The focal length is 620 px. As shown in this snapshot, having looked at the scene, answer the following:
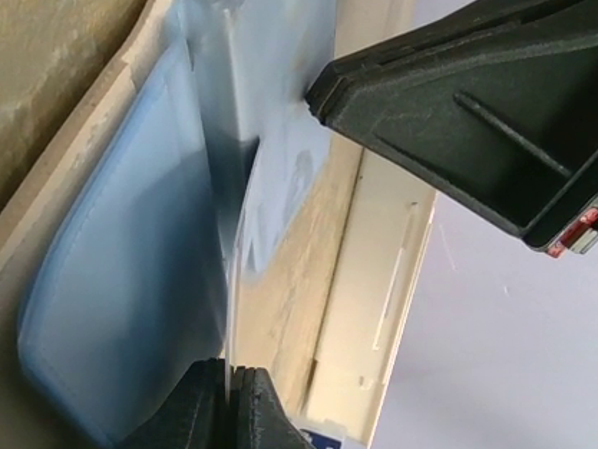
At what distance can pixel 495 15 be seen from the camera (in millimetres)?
179

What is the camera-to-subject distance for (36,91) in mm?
83

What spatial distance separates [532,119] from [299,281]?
0.581 feet

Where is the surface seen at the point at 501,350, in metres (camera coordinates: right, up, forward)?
(0.240, -0.151, 0.742)

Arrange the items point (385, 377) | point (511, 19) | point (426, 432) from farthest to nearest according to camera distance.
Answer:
1. point (426, 432)
2. point (385, 377)
3. point (511, 19)

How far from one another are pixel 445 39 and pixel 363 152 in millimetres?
300

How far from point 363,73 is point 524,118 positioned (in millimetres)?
55

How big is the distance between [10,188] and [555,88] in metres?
0.156

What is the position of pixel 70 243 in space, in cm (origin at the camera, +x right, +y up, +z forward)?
(-3.1, -0.3, 8.1)

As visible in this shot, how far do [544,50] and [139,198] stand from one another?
12.1 cm

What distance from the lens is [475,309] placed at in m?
0.730

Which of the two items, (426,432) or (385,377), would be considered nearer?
(385,377)

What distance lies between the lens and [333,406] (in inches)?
20.14

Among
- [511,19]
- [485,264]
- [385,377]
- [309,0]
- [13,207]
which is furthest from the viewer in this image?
[485,264]

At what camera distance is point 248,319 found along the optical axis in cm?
24.1

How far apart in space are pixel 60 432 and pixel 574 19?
162 millimetres

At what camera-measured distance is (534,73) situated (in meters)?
0.180

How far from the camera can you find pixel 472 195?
0.634 feet

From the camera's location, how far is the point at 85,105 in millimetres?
88

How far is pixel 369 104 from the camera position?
0.164m

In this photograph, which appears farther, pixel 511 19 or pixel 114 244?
pixel 511 19

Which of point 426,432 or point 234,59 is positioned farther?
point 426,432

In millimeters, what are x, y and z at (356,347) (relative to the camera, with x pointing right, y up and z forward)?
(45, -100, 498)
